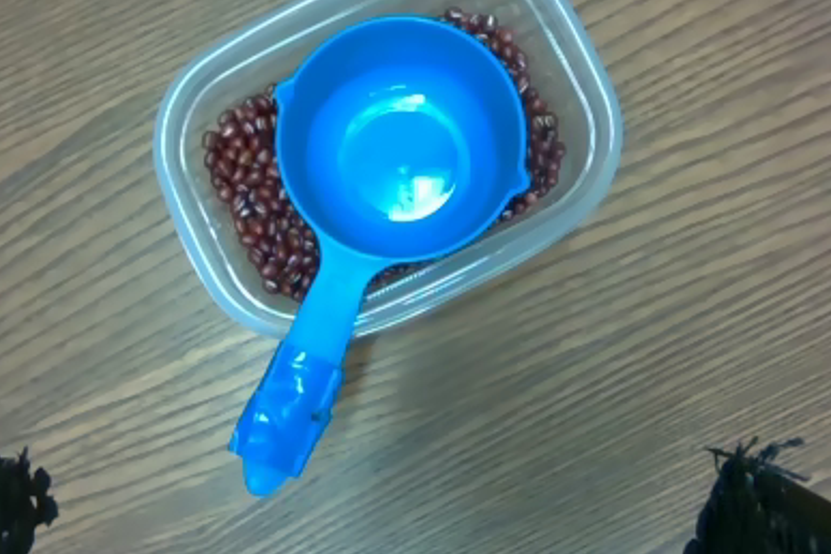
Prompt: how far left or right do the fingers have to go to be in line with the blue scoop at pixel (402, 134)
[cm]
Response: Right by 1.0 centimetres

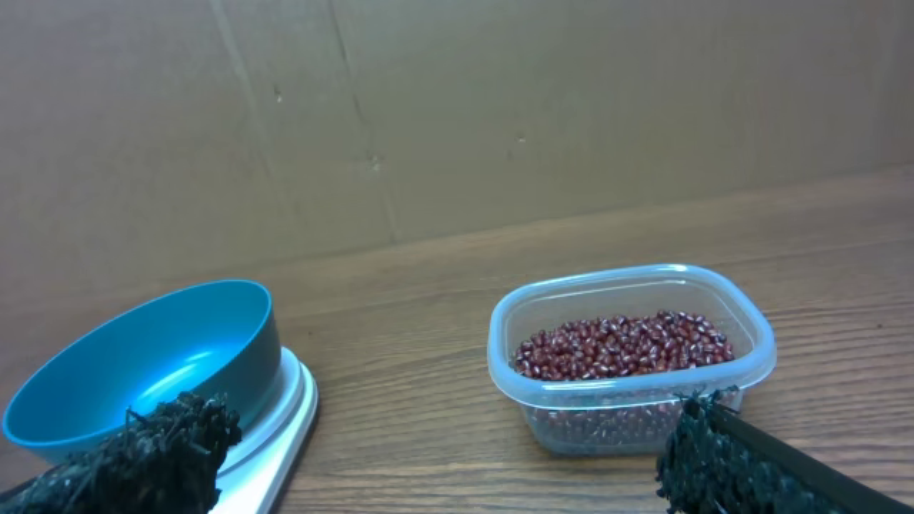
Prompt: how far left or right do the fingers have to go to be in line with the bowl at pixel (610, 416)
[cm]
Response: Right by 8.5 centimetres

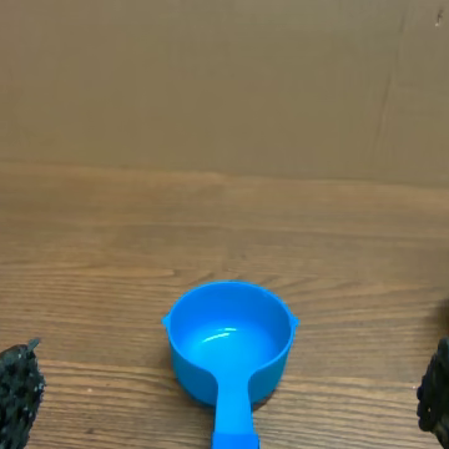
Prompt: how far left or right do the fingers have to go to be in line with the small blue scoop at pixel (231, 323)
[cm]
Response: Left by 0.6 centimetres

